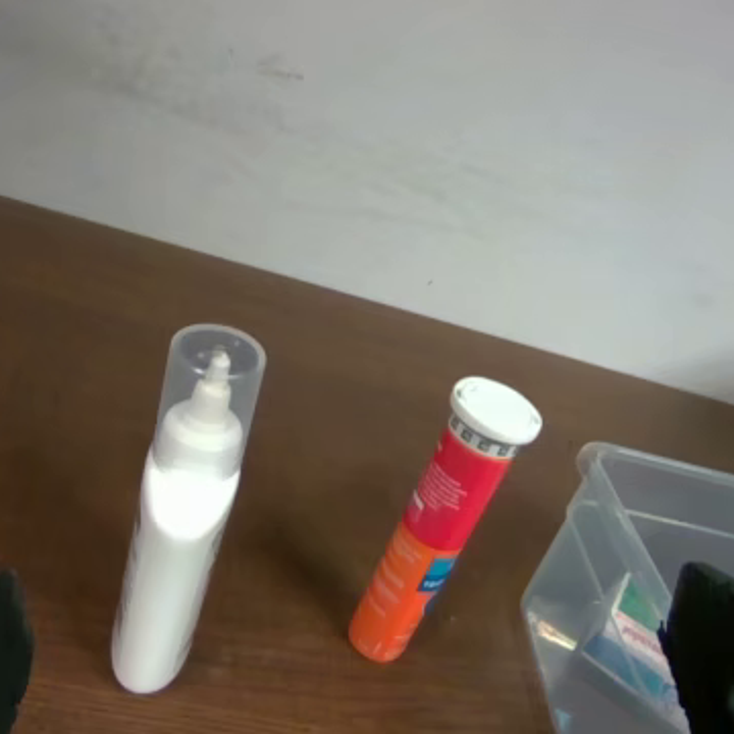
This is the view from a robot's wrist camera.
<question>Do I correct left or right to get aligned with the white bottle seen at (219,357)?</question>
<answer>left</answer>
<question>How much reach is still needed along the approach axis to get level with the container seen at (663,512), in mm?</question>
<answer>~192 mm</answer>
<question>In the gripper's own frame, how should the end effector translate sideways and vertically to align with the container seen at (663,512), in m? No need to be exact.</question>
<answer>right: 0.15 m and down: 0.14 m</answer>
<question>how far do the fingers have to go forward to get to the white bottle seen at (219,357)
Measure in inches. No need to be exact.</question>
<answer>~4 in</answer>
